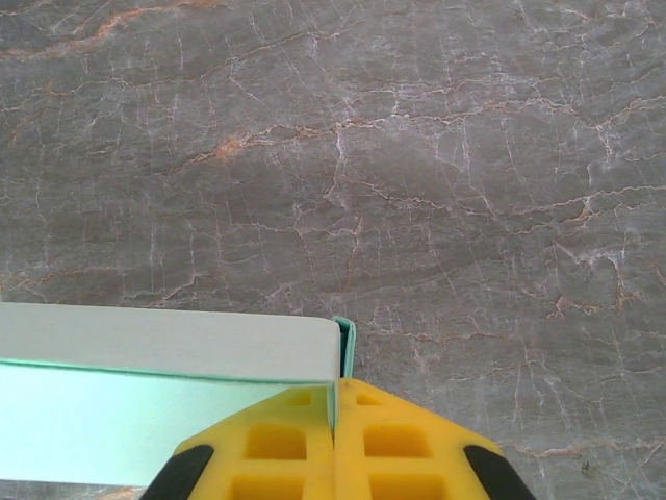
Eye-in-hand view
[INFO] dist the spot at (516, 281) to the spot at (383, 42) (inches): 6.2
[INFO] dist the spot at (434, 442) to the spot at (151, 450) (inches): 3.0
[INFO] dist the spot at (507, 376) to the spot at (150, 376) (inches): 6.6
[INFO] farther from camera (the spot at (434, 442) vs the spot at (516, 281)): spot at (516, 281)
[INFO] deeper object, the spot at (507, 376) vs the spot at (152, 402): spot at (507, 376)
[INFO] distance from camera to the spot at (383, 42) (inches): 9.5
